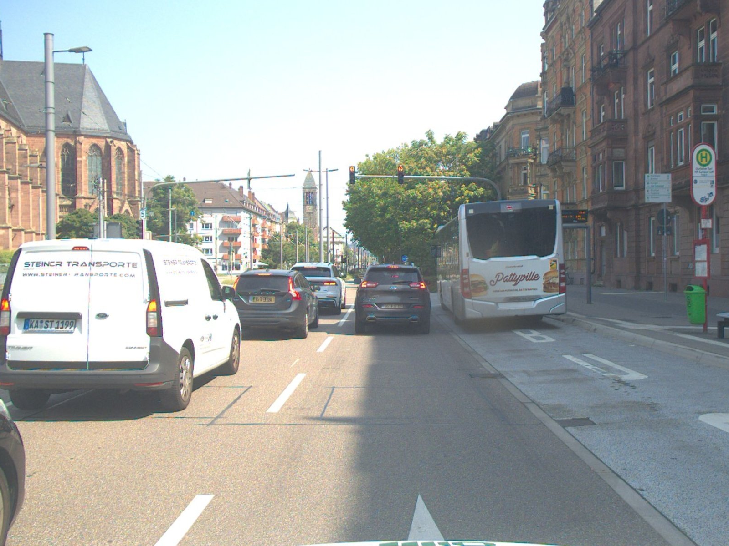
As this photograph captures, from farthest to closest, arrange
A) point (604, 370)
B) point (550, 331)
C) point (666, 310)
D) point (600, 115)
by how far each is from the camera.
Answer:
point (600, 115), point (666, 310), point (550, 331), point (604, 370)

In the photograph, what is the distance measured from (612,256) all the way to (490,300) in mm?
26658

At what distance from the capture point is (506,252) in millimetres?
17328

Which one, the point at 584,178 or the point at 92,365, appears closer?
the point at 92,365

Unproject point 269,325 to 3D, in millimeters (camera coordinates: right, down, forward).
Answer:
(-2024, 1070, 15934)

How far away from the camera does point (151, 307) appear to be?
7.54 meters

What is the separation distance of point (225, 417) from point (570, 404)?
12.6 feet

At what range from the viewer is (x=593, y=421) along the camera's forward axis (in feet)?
24.6

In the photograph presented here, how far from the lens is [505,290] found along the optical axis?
56.9ft

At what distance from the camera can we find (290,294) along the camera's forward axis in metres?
16.0

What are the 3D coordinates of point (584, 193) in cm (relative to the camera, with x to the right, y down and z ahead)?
(1463, -506, 4824)

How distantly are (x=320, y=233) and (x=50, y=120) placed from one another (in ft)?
106

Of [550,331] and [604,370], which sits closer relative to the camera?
[604,370]

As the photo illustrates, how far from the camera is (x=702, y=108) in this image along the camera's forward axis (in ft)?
91.7

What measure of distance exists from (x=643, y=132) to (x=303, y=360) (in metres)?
29.9

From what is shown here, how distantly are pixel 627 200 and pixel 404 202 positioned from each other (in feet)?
128

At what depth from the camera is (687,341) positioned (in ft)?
40.5

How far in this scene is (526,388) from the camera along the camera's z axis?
9.51 meters

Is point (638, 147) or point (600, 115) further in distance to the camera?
point (600, 115)

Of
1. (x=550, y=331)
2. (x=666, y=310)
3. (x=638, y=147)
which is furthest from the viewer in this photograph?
(x=638, y=147)

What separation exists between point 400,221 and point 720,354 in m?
67.8

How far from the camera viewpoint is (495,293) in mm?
17366

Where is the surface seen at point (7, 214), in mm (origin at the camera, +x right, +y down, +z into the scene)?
(-38310, -5956, 80822)
